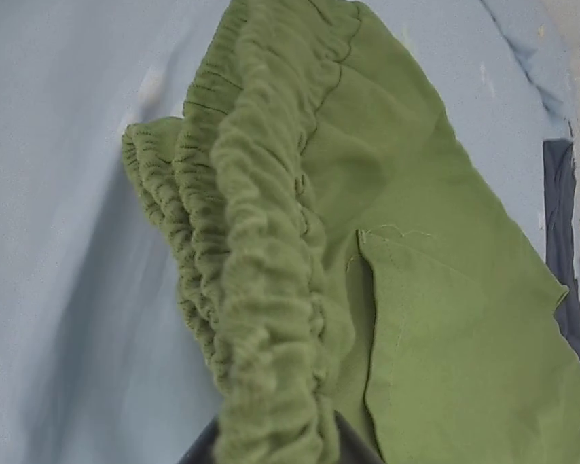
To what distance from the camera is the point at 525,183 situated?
449 millimetres

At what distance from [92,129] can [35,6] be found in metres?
0.052

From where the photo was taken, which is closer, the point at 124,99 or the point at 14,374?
the point at 14,374

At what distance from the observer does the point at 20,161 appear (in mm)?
89

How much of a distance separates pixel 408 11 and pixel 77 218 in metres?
0.312

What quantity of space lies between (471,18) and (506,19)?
19.3 centimetres

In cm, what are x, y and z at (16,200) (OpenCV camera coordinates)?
(-8.1, -0.9, 8.8)

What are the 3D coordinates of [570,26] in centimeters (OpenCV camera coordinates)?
(119.9, -86.1, 111.7)

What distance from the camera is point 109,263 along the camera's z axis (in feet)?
0.344

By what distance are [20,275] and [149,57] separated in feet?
0.290

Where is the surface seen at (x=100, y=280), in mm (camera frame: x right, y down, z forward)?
(-60, 15, 102)

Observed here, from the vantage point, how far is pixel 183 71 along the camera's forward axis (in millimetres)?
126

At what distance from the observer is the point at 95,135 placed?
10.4cm

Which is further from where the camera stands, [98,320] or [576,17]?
[576,17]

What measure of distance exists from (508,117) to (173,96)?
1.587 ft

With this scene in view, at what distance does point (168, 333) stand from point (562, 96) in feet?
3.057

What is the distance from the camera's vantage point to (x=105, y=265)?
10.4cm

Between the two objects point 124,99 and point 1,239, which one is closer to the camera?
point 1,239

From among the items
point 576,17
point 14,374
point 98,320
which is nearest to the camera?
point 14,374

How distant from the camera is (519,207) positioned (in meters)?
0.414

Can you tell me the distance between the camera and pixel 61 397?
0.295 feet

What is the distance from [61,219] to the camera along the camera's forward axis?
9.5cm

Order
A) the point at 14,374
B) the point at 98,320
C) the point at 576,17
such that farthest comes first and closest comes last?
the point at 576,17
the point at 98,320
the point at 14,374
